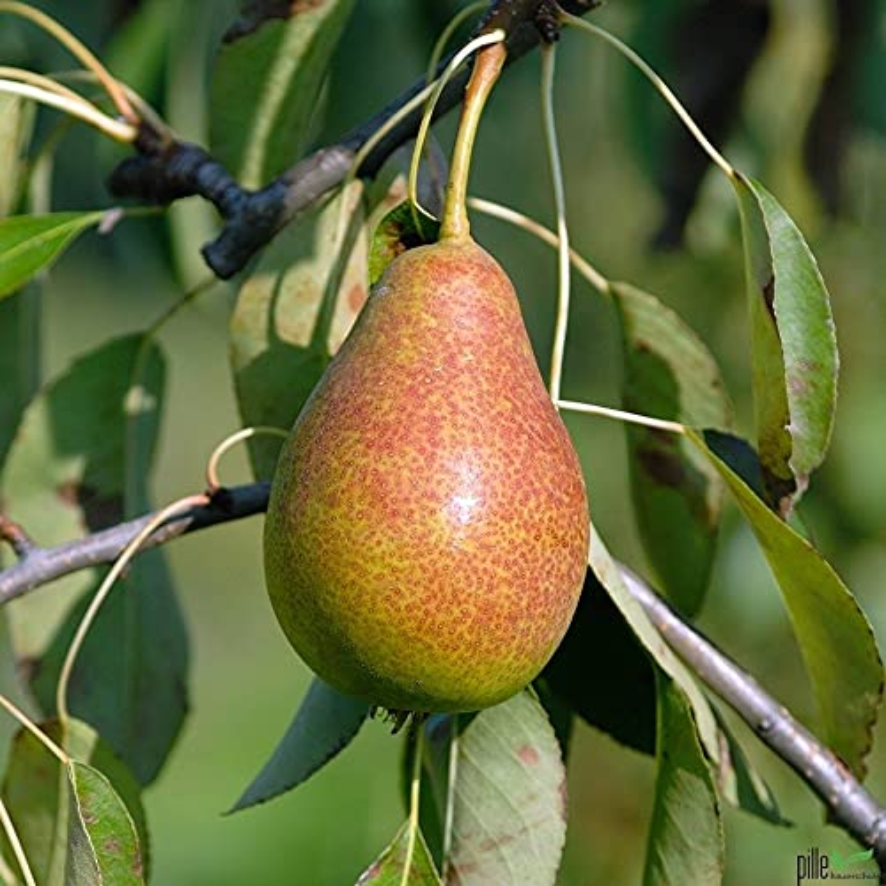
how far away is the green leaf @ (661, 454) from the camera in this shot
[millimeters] 627 mm
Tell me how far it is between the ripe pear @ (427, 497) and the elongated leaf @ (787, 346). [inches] 3 in
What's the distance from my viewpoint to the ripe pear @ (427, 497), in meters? 0.48 m
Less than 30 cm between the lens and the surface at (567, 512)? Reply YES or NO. NO
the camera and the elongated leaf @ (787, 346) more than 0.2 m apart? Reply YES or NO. YES
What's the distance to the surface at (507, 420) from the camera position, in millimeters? 492 mm
